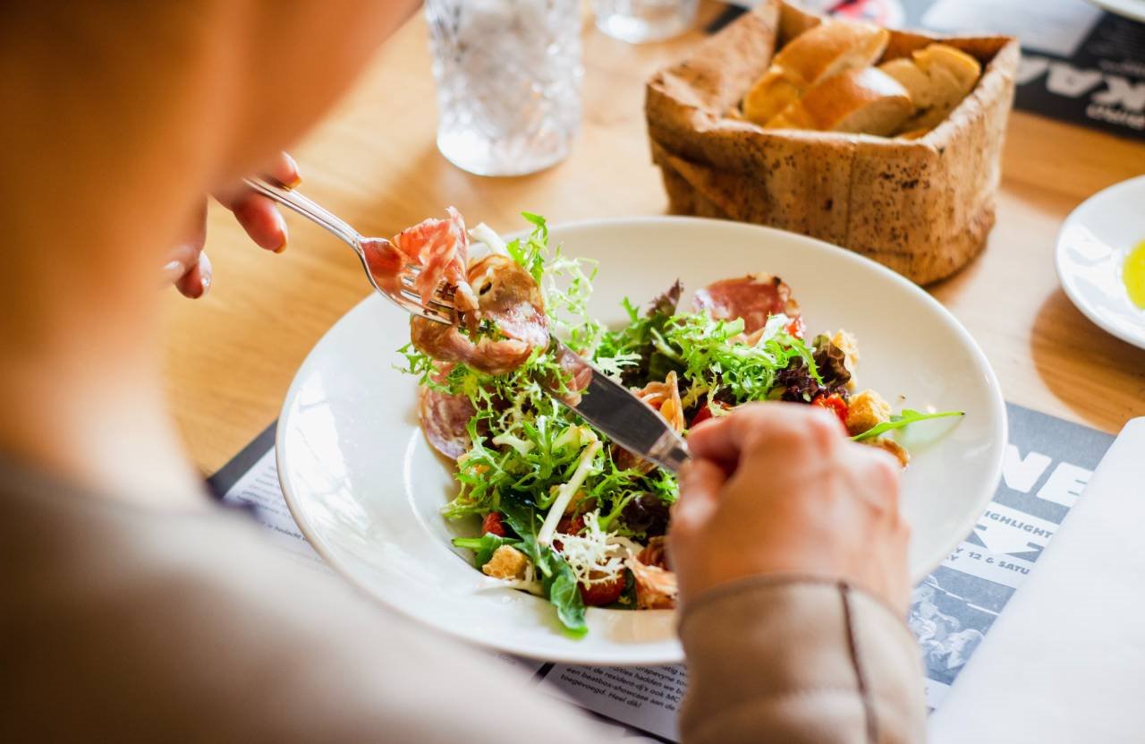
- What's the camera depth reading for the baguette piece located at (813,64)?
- From the lens, the baguette piece located at (813,64) is about 75.8 centimetres away.
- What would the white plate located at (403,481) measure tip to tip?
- The real-world length of the white plate located at (403,481) comes to approximately 27.6 centimetres.
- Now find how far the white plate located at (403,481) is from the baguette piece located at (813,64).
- The straight-line distance between the baguette piece located at (813,64) and the white plate located at (403,481) is 29.9 centimetres.
